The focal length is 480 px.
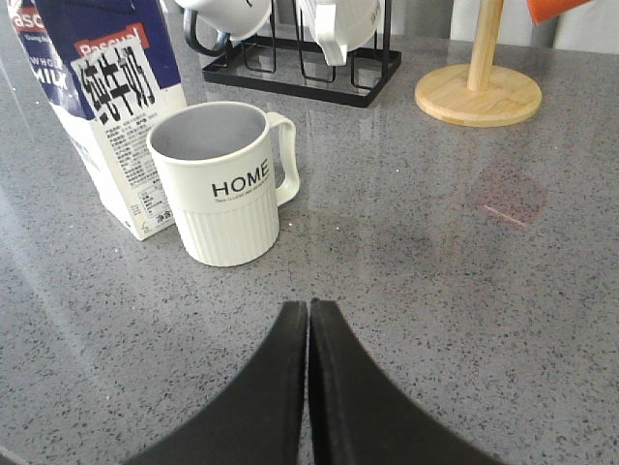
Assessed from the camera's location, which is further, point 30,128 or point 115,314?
point 30,128

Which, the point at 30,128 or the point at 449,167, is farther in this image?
the point at 30,128

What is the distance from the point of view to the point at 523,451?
0.242 metres

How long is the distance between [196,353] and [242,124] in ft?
0.558

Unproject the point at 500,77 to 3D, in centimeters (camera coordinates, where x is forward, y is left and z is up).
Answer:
(54.4, -22.0, 16.3)

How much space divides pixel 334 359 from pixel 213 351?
0.761ft

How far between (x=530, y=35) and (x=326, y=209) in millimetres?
436

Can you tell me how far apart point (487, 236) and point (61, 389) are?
12.13 inches

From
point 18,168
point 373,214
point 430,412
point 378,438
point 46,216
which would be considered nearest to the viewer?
point 378,438

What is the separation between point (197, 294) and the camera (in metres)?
0.339

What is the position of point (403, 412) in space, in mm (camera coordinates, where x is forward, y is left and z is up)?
(68, -14, -27)

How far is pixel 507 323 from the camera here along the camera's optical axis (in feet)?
0.996

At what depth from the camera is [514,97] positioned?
509 millimetres

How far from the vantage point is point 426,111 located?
0.515m

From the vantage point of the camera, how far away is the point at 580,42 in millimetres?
611

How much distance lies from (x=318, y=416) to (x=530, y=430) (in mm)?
219

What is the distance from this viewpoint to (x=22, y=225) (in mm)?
412

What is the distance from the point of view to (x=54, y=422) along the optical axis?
272 mm

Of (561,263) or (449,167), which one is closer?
(561,263)

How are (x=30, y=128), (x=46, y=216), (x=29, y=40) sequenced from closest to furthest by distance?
(x=29, y=40)
(x=46, y=216)
(x=30, y=128)

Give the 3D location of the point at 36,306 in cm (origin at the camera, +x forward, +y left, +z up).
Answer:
(34.0, 19.1, -6.0)

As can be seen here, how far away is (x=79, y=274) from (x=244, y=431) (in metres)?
0.341

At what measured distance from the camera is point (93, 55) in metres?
0.310
